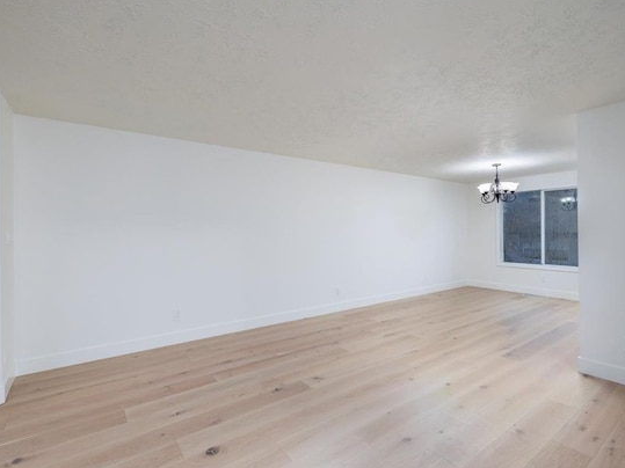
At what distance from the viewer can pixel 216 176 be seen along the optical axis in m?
3.88

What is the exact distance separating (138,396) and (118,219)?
5.84ft

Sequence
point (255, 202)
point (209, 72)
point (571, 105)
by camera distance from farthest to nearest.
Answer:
point (255, 202), point (571, 105), point (209, 72)

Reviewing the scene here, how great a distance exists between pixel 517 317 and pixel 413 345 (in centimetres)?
215

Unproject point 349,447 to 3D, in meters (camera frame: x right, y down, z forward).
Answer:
(0.22, 1.28, 1.87)

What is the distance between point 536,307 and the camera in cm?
519

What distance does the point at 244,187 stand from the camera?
13.4ft

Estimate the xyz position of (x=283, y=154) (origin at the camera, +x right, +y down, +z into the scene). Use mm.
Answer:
(-410, -1112, 4367)

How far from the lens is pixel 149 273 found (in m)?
3.43

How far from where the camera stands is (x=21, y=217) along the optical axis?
2.83 metres

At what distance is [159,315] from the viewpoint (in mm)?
3481

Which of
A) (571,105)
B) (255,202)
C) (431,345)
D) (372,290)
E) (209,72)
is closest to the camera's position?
(209,72)

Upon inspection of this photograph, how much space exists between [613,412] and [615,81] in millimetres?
2383

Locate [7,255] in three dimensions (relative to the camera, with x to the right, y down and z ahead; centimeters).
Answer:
(-254, 18, 258)

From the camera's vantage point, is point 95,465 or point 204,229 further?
point 204,229

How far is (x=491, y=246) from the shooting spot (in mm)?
6837

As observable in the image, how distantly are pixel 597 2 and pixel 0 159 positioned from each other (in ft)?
13.0

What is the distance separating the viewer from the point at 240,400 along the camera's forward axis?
2410mm

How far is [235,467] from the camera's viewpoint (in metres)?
1.71

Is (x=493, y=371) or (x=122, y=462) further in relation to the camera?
(x=493, y=371)

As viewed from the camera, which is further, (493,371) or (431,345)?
(431,345)

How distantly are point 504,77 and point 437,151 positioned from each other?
2.03 m

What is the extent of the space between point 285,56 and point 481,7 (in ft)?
3.51
